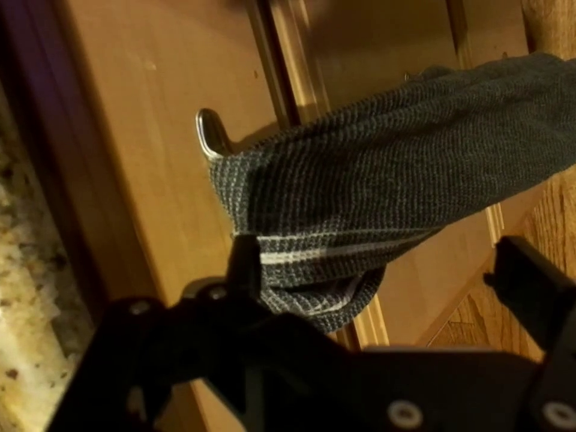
Relative to the camera, the spot at 174,200 sits at a depth of 205 mm.
The range from the camera to the dark grey towel at 402,162 is 248 mm.
Between the spot at 532,92 and the spot at 291,271, the greater distance from the camera belongs to the spot at 532,92.
Looking at the spot at 176,218 and the spot at 48,44, the one further back is the spot at 176,218.
Along the camera's viewing axis, the spot at 199,48 is 222 mm out.
